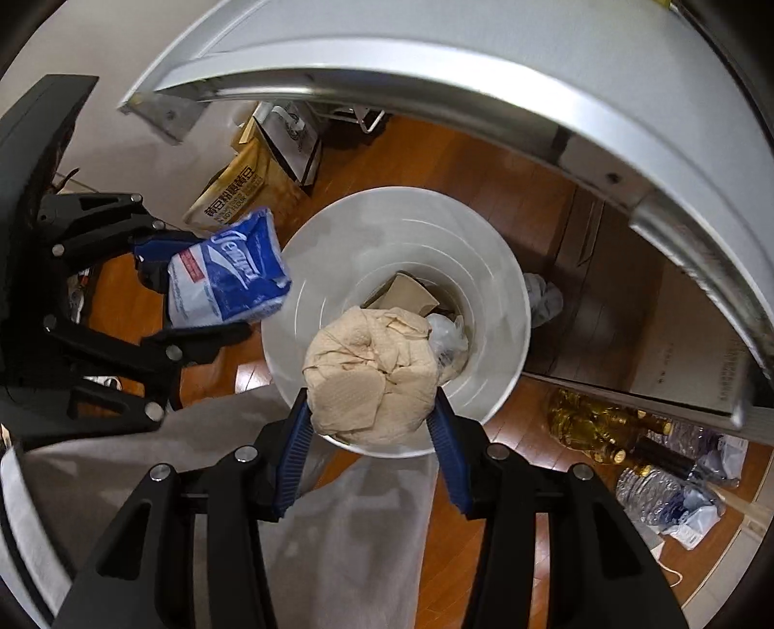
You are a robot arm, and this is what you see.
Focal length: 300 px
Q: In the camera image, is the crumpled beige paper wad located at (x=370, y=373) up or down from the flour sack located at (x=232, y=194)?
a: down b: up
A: a
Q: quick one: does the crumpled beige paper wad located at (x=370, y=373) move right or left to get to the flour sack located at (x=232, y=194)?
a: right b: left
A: b
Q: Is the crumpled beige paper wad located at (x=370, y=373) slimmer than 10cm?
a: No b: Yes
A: b
